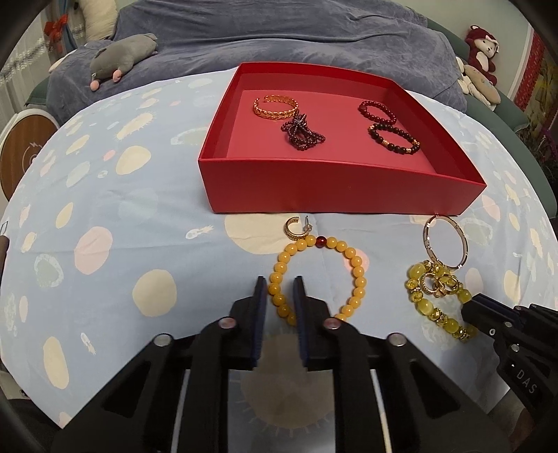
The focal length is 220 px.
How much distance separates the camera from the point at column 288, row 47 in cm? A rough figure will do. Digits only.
66

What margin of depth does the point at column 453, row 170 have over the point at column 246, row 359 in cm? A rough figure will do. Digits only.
11

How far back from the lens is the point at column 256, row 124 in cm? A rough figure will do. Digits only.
22

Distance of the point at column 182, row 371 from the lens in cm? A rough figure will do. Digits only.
6

